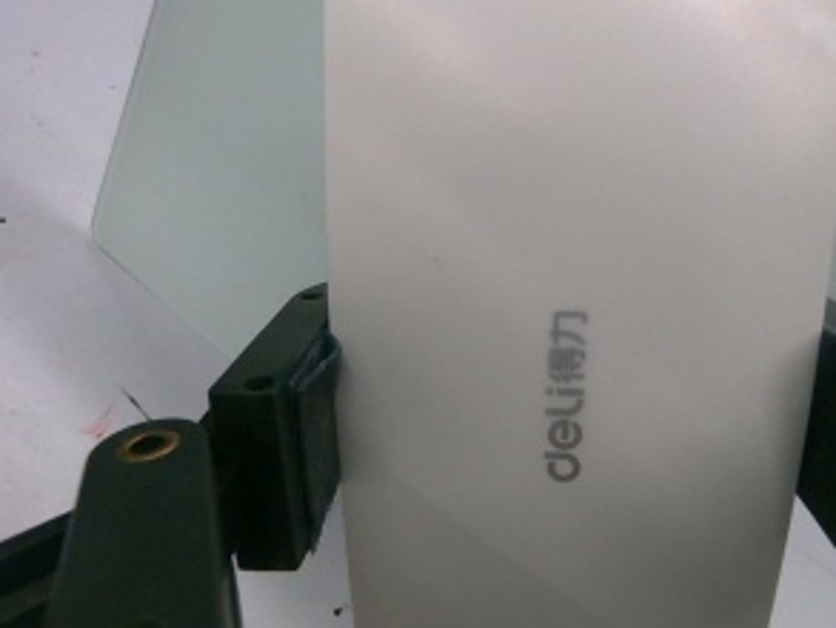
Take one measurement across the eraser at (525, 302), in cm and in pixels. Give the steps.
Real span ≈ 6.5 cm
Opposite edges: (332, 302), (823, 302)
Span in the image = 823 - 332 = 491 px
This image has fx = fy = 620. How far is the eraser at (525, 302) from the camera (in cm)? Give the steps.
Distance from the camera = focal length · real span / span in the image = 620 · 6.5 / 491 = 8.2 cm
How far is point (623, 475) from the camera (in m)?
0.086
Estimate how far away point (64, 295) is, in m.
0.207
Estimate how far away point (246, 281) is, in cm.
19.5
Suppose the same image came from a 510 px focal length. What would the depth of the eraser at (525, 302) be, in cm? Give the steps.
Distance from the camera = focal length · real span / span in the image = 510 · 6.5 / 491 = 6.8 cm
